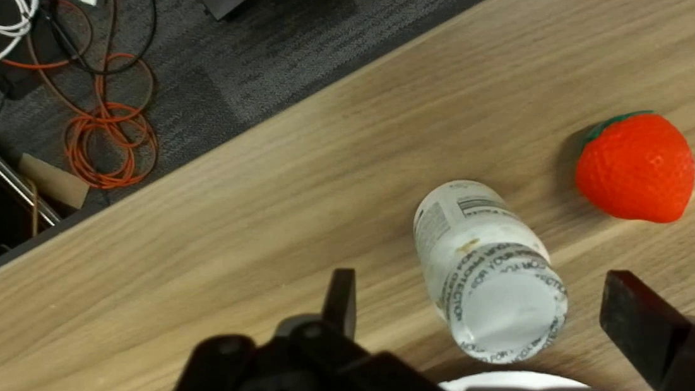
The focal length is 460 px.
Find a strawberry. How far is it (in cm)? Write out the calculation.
Position in the image: (636, 170)
Opposite edges: (630, 218), (642, 112)
Size in the image = sqrt((642 - 630)**2 + (218 - 112)**2) = 107 px
Real size ~ 4.4 cm
Depth = focal length * real size / size in the image = 460 * 4.4 / 107 = 18.9 cm
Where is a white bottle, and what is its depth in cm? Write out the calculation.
Position in the image: (496, 289)
Opposite edges: (433, 301), (540, 240)
Size in the image = sqrt((540 - 433)**2 + (301 - 240)**2) = 123 px
Real size ~ 4.3 cm
Depth = focal length * real size / size in the image = 460 * 4.3 / 123 = 16.1 cm
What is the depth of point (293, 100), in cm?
124.2
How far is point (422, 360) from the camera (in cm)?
25.5
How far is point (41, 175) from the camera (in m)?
1.26
